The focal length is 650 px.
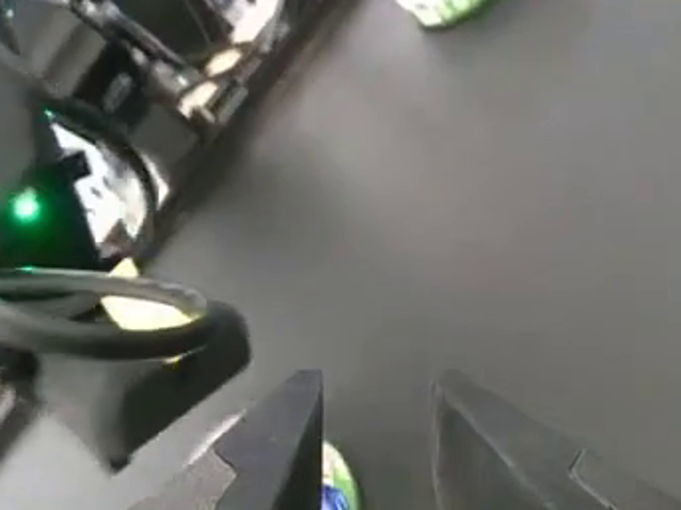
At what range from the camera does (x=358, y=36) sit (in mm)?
454

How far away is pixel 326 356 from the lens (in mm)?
303

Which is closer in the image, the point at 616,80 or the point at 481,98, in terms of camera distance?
the point at 616,80

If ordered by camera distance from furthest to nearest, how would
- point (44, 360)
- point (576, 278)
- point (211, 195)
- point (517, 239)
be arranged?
1. point (211, 195)
2. point (517, 239)
3. point (576, 278)
4. point (44, 360)

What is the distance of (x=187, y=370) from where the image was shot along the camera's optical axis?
7.74 inches

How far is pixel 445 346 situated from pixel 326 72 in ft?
0.876

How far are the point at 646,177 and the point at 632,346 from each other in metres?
0.066

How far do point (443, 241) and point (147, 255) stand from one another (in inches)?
11.88

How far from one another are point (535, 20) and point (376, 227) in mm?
128

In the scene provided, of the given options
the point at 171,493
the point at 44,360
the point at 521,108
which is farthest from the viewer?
the point at 521,108

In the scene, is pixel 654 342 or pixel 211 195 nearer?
pixel 654 342

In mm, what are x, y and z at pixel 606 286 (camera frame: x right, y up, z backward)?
(90, -11, -221)

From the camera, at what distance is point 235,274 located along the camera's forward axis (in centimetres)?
40.2

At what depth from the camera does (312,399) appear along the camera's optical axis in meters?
0.089

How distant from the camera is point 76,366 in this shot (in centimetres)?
18.9

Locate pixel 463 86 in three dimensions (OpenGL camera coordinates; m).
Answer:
(0.063, 0.087, -0.340)

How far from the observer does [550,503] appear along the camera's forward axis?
65 millimetres

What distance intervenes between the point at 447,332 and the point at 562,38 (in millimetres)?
150

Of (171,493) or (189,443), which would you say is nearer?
(171,493)

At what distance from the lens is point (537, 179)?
270mm

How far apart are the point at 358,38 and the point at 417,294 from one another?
0.238 metres

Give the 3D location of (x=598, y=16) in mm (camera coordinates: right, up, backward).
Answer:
(115, 106, -295)

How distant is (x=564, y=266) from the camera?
0.238 meters
